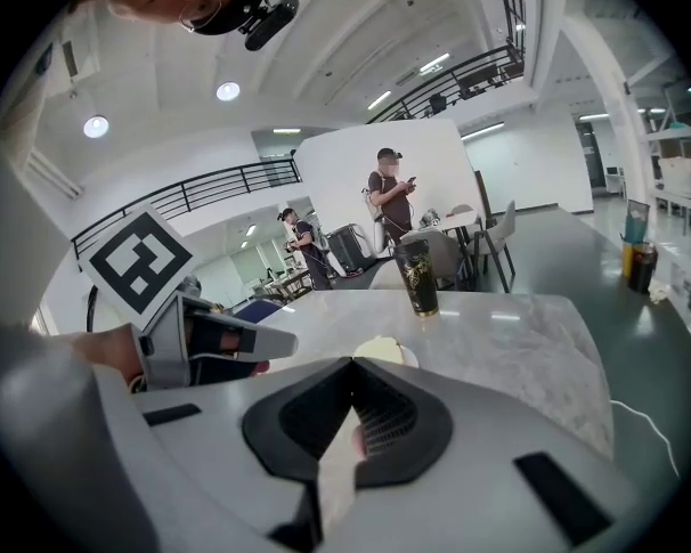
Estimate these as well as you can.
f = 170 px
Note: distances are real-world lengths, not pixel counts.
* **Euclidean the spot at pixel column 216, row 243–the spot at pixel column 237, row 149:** 8.4 feet
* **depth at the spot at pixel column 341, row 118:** 13.8 feet
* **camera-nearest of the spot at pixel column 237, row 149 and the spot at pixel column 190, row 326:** the spot at pixel column 190, row 326
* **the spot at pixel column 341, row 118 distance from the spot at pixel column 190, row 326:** 21.1 feet
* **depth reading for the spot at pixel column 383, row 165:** 5.0 feet
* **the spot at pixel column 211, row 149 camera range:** 10.0 feet
